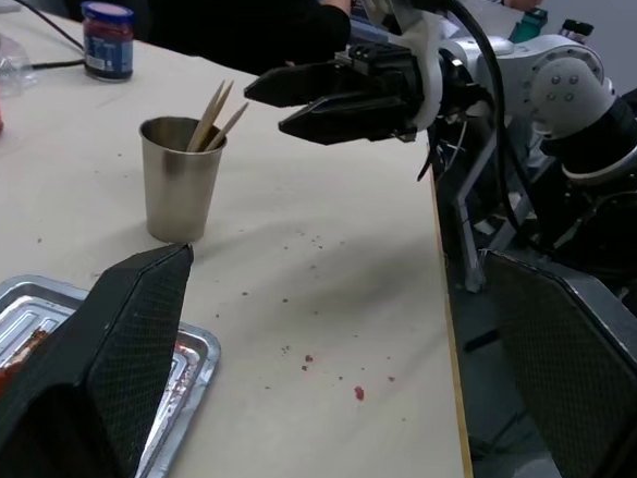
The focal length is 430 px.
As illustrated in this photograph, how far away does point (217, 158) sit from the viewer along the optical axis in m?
0.32

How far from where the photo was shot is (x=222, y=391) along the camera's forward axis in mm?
249

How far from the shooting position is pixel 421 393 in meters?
0.29

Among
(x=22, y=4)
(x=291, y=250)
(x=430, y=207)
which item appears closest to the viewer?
(x=291, y=250)

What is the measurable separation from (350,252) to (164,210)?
167 mm

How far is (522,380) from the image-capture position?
0.08m

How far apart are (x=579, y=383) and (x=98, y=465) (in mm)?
74

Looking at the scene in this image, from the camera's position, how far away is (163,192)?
1.049 ft

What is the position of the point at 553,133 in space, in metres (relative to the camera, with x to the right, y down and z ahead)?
(0.177, -0.080, 0.325)

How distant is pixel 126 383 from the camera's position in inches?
2.56

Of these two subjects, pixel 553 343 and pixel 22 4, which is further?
pixel 22 4

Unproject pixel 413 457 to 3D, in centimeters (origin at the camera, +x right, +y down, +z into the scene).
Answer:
(5.6, 12.9, 25.5)

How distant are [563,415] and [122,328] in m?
0.07

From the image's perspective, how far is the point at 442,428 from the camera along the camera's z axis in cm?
27.7

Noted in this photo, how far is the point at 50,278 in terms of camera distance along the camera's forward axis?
11.12 inches

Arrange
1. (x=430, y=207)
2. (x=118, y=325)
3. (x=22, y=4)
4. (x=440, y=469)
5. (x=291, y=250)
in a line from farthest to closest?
(x=22, y=4)
(x=430, y=207)
(x=291, y=250)
(x=440, y=469)
(x=118, y=325)

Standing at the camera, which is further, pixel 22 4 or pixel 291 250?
pixel 22 4

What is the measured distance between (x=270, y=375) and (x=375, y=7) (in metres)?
0.24

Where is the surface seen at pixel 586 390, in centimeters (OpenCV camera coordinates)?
(4.1, 2.3, 6.7)

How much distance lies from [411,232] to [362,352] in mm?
186

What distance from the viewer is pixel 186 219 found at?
335 mm

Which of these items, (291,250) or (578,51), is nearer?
(578,51)

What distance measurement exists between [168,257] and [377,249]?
0.34m
